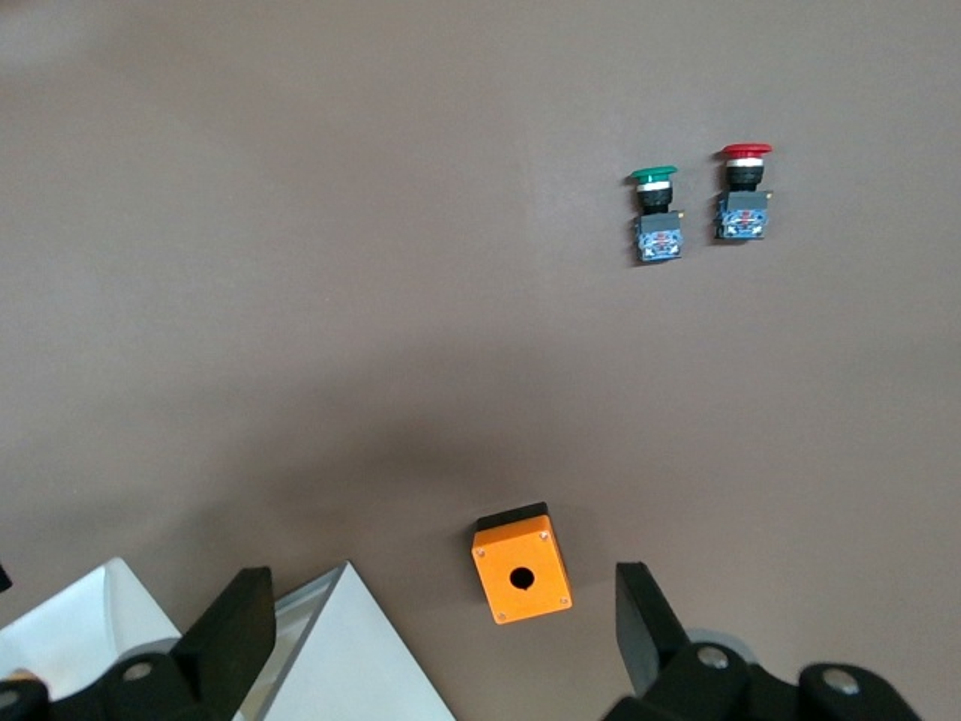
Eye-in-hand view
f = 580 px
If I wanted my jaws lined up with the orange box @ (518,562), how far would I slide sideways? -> 1.8 inches right
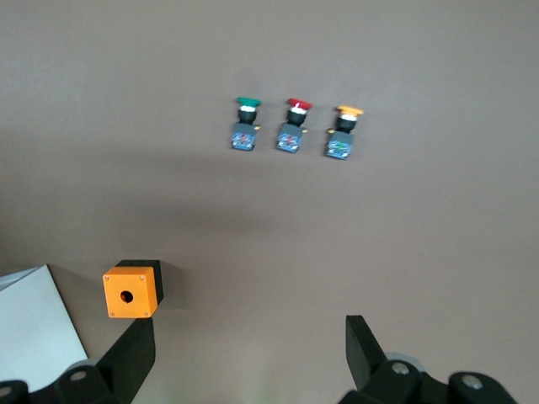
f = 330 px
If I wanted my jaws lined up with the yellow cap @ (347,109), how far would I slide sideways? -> 5.0 inches right
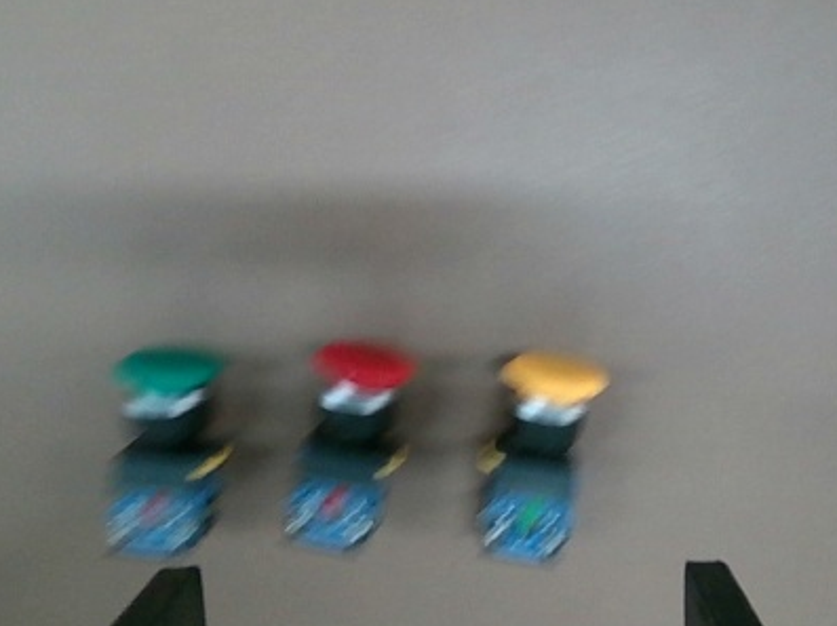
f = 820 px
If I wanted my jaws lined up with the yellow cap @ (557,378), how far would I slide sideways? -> 1.4 inches right
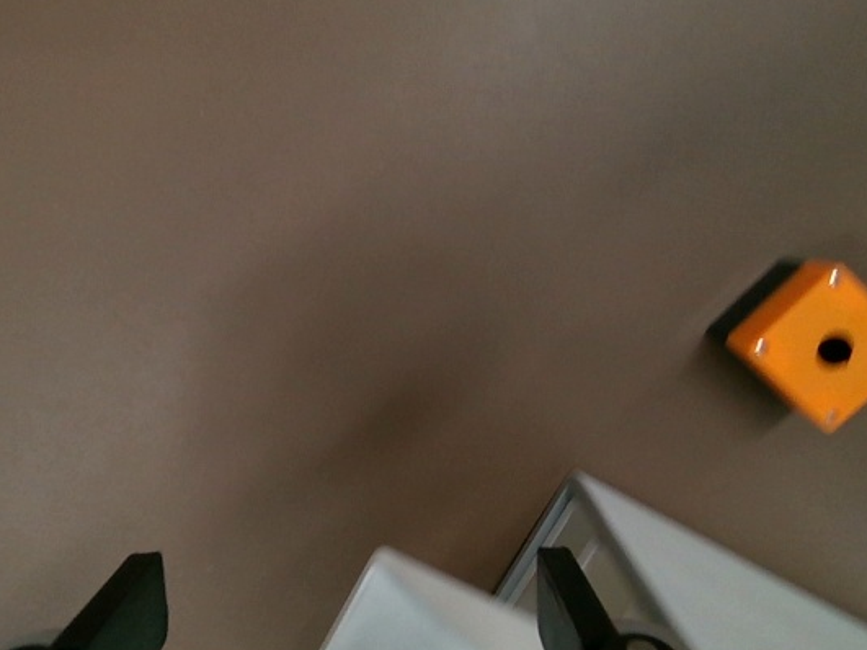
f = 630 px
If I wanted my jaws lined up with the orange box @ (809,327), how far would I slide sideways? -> 10.5 inches right
